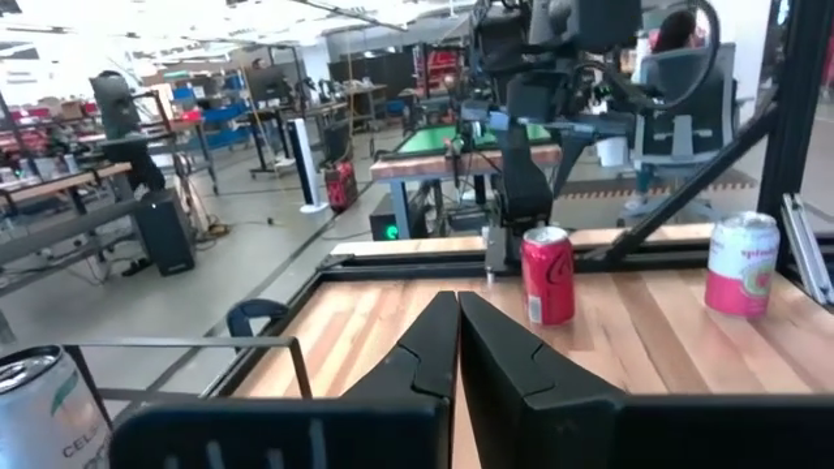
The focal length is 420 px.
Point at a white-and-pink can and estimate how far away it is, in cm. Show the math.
Position in the image: (746, 233)
Endpoints: (734, 315), (749, 212)
Span in the image = sqrt((749 - 734)^2 + (315 - 212)^2) = 104 px
Real span ≈ 12.9 cm
Depth = focal length * real span / span in the image = 420 * 12.9 / 104 = 52.1 cm
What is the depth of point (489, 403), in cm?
7.6
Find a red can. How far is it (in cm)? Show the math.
Position in the image: (545, 245)
Endpoints: (546, 227), (549, 324)
Span in the image = sqrt((549 - 546)^2 + (324 - 227)^2) = 97 px
Real span ≈ 13.0 cm
Depth = focal length * real span / span in the image = 420 * 13.0 / 97 = 56.3 cm
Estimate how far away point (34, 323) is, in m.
2.890
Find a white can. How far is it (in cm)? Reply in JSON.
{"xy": [54, 425], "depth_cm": 25.9}
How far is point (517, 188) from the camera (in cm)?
64.9
